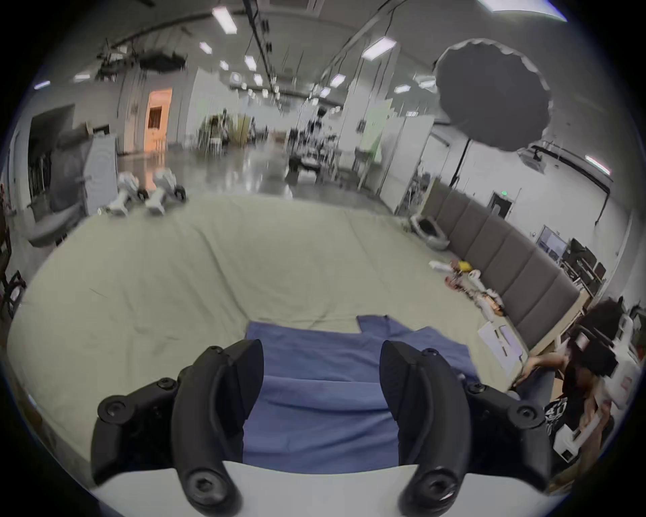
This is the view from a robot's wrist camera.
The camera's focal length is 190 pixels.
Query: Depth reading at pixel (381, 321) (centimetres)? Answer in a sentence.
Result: I'd say 44.4 cm.
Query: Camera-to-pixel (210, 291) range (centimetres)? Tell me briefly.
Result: Depth: 38.2 cm.
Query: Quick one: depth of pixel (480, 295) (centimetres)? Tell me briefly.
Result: Depth: 63.2 cm.
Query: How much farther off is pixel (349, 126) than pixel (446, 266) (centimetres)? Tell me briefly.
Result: Estimated 415.7 cm.
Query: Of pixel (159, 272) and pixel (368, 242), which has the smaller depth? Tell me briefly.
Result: Should be pixel (159, 272).
